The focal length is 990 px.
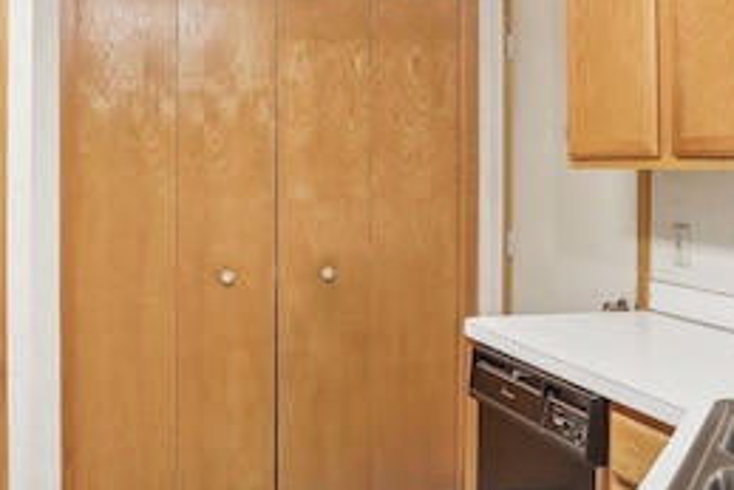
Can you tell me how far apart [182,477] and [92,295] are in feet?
2.50

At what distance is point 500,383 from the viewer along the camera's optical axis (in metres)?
2.56

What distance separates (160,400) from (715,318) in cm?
193

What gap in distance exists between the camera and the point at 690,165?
2.37 metres

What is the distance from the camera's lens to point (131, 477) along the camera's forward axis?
11.9ft

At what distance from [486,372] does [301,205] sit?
1.31 metres

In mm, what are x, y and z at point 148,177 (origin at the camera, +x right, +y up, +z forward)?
(-800, 249, 3528)

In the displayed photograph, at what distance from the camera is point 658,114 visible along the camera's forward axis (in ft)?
7.94

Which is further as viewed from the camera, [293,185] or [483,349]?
[293,185]

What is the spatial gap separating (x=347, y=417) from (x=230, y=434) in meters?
0.46

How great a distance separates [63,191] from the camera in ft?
11.2

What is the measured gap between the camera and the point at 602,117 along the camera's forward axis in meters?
2.65

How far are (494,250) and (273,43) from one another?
1.21 m

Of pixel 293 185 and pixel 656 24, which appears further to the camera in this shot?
pixel 293 185

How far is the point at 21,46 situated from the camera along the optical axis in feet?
9.40

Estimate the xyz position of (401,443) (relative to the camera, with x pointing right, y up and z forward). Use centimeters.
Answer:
(12, -76, 393)

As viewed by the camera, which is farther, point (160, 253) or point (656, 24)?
point (160, 253)

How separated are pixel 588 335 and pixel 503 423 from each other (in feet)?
1.05

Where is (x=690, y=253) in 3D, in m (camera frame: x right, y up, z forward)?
(0.92, -0.02, 2.94)

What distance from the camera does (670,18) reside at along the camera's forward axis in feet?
7.76

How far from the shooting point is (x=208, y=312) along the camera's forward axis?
3.65 meters
